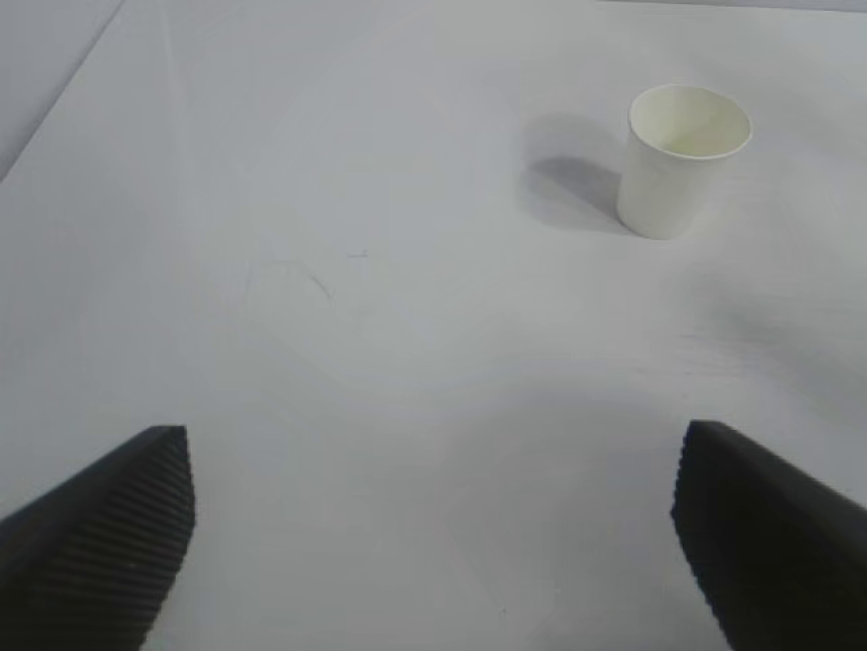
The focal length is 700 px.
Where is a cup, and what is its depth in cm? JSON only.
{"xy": [687, 129], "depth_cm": 48.1}
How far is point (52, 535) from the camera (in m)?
0.08
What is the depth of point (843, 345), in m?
0.44
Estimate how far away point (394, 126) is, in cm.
56.7
